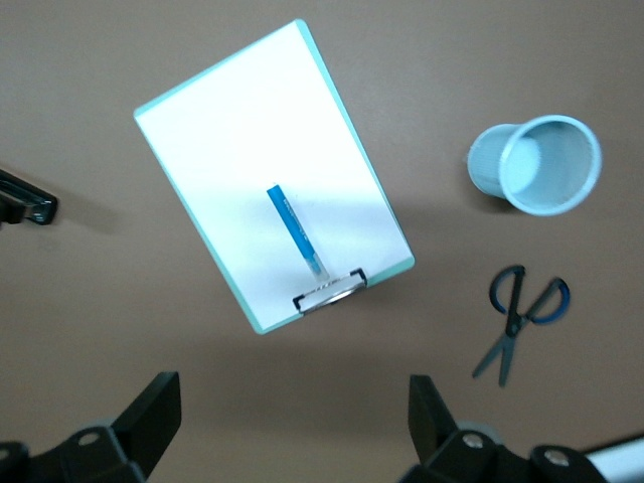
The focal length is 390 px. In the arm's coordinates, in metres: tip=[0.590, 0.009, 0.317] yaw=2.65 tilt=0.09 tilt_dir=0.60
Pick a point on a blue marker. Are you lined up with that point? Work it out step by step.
Blue marker: pixel (283, 206)
Where the gripper would land: (323, 241)
Error right in the picture ≈ -0.044 m
Error up in the picture ≈ 0.044 m
Picture right, in the arm's axes = (cos(yaw), sin(yaw)) = (cos(2.65), sin(2.65)) = (-0.882, 0.472)
Picture up, in the arm's axes = (-sin(yaw), cos(yaw)) = (-0.472, -0.882)
Move = error right × picture right + error up × picture up = -0.044 × (-0.882, 0.472) + 0.044 × (-0.472, -0.882) = (0.018, -0.060) m
Target = tip + move = (0.590, 0.009) + (0.018, -0.060) = (0.608, -0.051) m
Length of the move = √(0.018² + (-0.060)²) = 0.063 m
Lined up (within 0.02 m)? 0.063 ≥ 0.02, so no
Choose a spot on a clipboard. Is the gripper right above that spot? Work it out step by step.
Clipboard: pixel (260, 121)
Where the gripper would land: (323, 241)
Error right in the picture ≈ -0.070 m
Error up in the picture ≈ 0.142 m
Picture right, in the arm's axes = (cos(yaw), sin(yaw)) = (cos(2.65), sin(2.65)) = (-0.882, 0.472)
Picture up, in the arm's axes = (-sin(yaw), cos(yaw)) = (-0.472, -0.882)
Move = error right × picture right + error up × picture up = -0.070 × (-0.882, 0.472) + 0.142 × (-0.472, -0.882) = (-0.005, -0.158) m
Target = tip + move = (0.590, 0.009) + (-0.005, -0.158) = (0.585, -0.149) m
Length of the move = √((-0.005)² + (-0.158)²) = 0.158 m
Lined up (within 0.02 m)? 0.158 ≥ 0.02, so no
